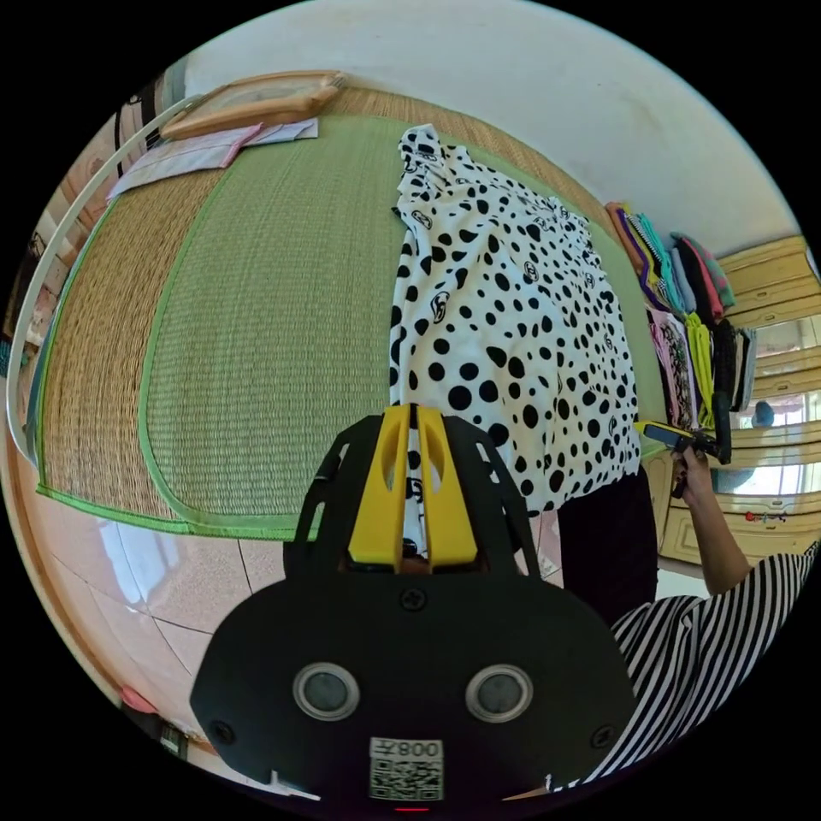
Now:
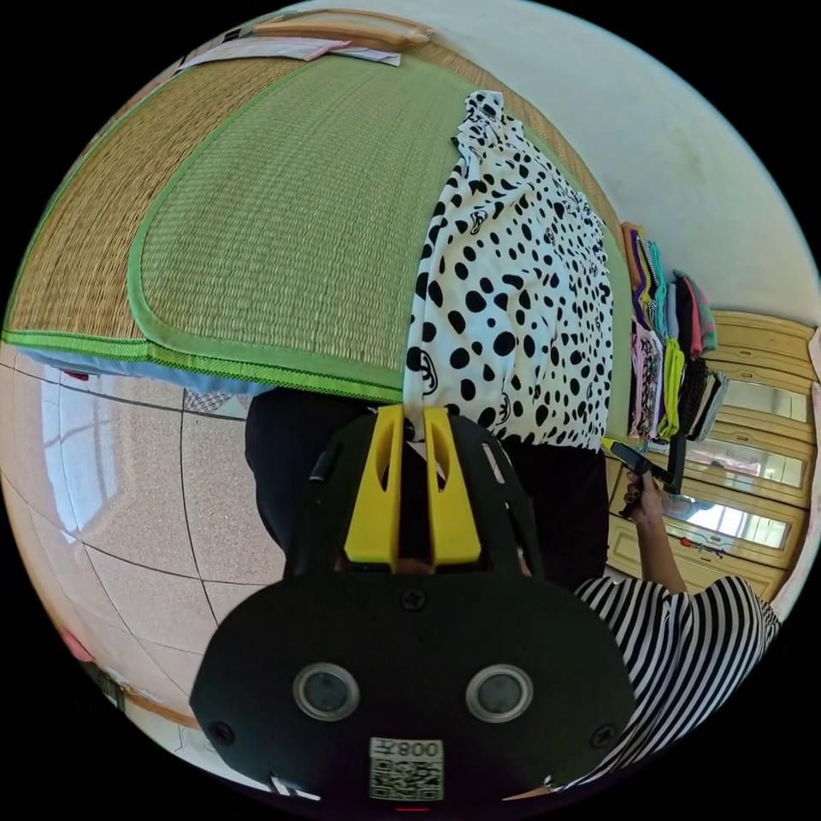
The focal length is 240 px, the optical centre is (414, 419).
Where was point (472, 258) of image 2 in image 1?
[445, 350]
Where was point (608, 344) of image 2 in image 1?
[625, 356]
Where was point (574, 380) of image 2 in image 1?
[592, 421]
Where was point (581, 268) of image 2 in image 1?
[575, 288]
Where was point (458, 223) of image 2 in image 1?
[418, 325]
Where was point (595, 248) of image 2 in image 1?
[585, 254]
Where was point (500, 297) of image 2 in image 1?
[483, 386]
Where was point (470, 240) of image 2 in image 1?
[439, 330]
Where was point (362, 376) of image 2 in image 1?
hidden
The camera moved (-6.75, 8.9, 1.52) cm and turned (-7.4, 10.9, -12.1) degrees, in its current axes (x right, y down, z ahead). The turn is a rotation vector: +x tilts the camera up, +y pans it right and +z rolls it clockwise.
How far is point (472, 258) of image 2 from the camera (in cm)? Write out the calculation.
Match in image 1: (445, 350)
Lens distortion: too large to triangulate
Depth by eye ≈ 25.6 cm
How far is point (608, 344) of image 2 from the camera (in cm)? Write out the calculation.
Match in image 1: (625, 356)
Lens distortion: too large to triangulate
Depth by eye ≈ 50.8 cm
